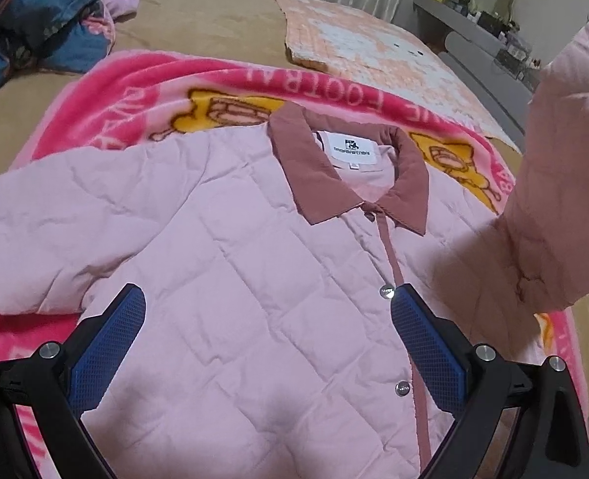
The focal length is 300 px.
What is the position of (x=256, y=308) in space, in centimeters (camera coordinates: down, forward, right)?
(5.8, 24.4, -3.0)

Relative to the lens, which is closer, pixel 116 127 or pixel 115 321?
pixel 115 321

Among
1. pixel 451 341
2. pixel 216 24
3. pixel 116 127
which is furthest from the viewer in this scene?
pixel 216 24

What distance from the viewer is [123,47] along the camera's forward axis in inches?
18.60

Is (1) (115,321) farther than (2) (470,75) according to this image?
No

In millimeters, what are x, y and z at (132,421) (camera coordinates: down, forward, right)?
(133, 162, -109)

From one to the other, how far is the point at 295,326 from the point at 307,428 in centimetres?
8.8

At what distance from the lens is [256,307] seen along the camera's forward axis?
24.5cm

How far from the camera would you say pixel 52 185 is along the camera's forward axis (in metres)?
0.22

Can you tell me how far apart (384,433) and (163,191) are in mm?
299

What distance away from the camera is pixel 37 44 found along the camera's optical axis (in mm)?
331

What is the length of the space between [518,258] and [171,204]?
19.04 inches

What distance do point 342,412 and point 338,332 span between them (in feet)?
0.23

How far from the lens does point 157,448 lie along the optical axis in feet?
0.52

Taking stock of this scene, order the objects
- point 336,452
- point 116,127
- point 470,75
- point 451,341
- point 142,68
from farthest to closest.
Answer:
point 470,75
point 142,68
point 116,127
point 336,452
point 451,341

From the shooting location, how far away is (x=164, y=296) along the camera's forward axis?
0.22 meters

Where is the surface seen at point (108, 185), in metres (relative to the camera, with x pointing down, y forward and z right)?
(-0.049, 0.247, -0.178)

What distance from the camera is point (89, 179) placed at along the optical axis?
24.0 centimetres

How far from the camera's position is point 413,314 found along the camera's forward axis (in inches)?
3.84

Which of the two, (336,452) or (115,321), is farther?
(336,452)

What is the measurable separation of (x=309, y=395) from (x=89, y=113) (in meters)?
0.44

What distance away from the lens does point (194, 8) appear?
0.69 metres

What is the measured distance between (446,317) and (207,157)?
32.0 centimetres
